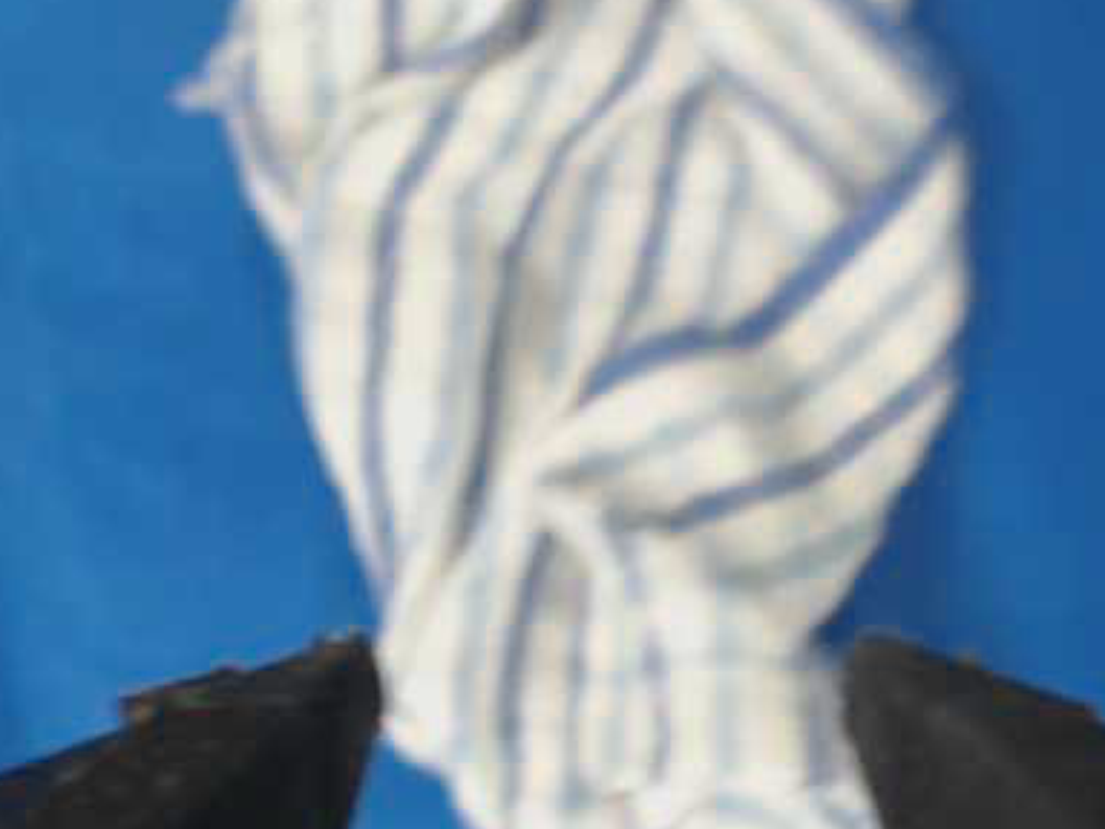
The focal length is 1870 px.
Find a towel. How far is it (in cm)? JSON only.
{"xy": [602, 159], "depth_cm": 33.4}
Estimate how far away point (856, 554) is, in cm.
31.8
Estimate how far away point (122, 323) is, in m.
0.333
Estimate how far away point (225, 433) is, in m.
0.332
